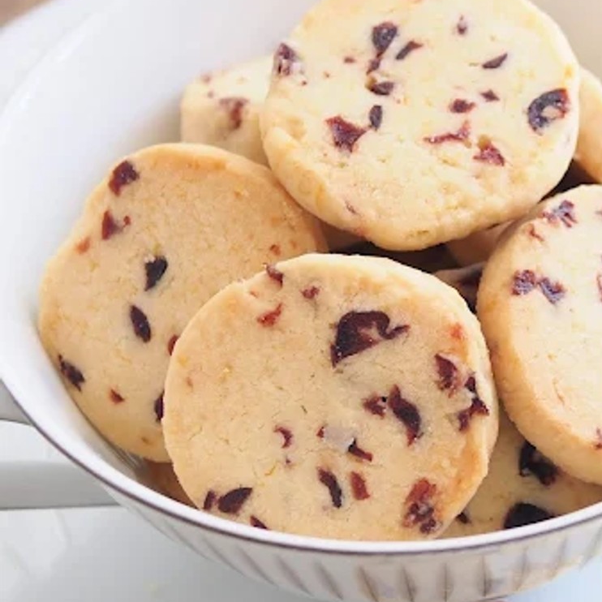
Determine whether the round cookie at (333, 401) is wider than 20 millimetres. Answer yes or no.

Yes.

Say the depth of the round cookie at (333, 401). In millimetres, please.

256 millimetres.

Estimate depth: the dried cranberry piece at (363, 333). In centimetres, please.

25.5 centimetres.

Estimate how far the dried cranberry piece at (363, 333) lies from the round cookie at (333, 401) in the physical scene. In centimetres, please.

0.9 centimetres.

